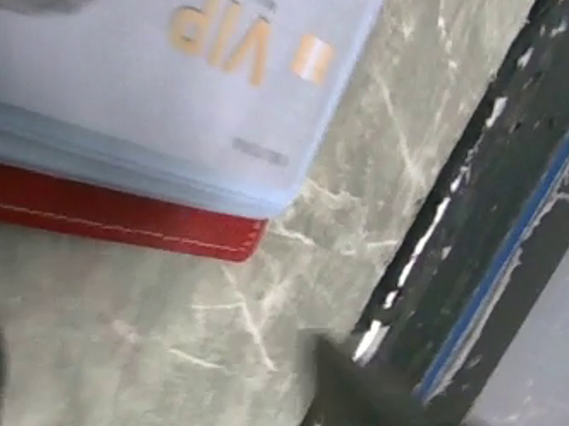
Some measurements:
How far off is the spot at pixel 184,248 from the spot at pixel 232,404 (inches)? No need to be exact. 3 in
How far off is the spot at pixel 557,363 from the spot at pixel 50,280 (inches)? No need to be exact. 13 in
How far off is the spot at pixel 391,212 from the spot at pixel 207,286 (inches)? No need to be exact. 3 in
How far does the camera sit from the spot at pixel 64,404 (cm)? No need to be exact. 17 cm
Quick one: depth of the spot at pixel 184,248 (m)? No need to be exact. 0.17 m
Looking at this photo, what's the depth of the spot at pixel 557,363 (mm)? 420 mm
